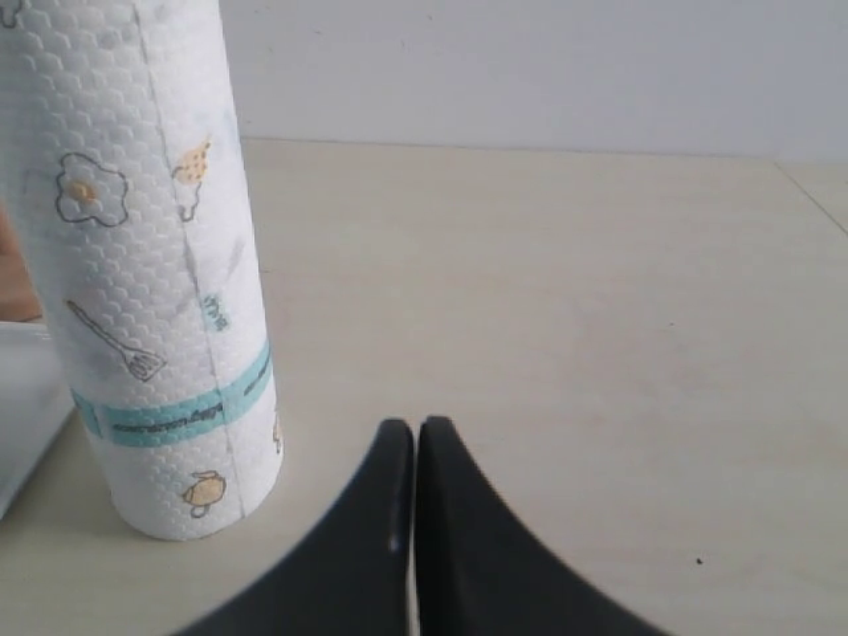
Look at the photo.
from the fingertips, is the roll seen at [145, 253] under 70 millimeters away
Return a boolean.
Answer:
false
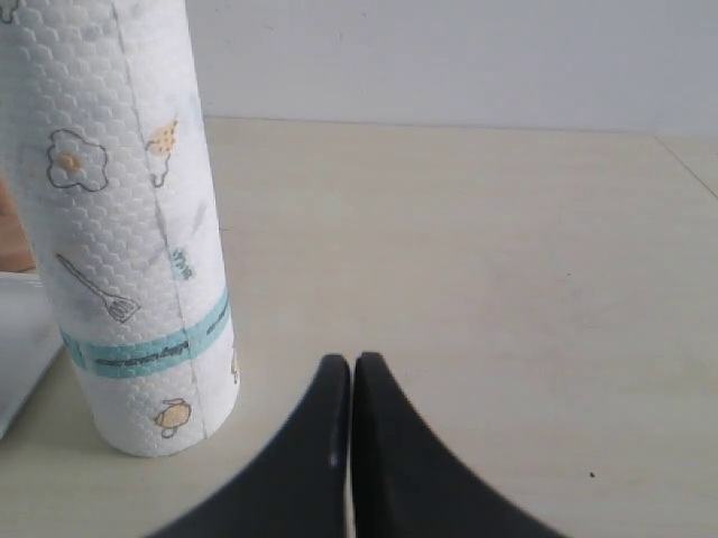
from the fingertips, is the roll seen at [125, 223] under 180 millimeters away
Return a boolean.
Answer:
true
